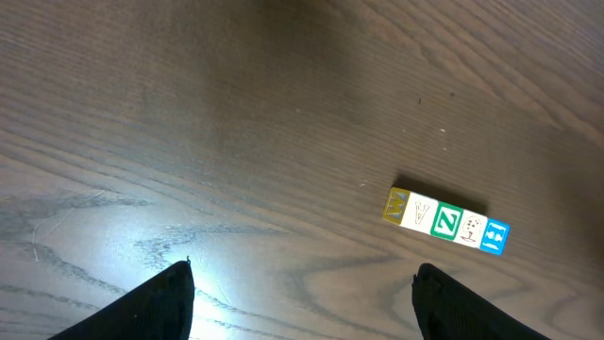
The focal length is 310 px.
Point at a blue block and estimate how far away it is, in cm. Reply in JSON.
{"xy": [497, 229], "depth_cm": 28.2}
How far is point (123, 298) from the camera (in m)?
0.068
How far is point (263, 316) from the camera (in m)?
0.257
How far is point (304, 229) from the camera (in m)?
0.260
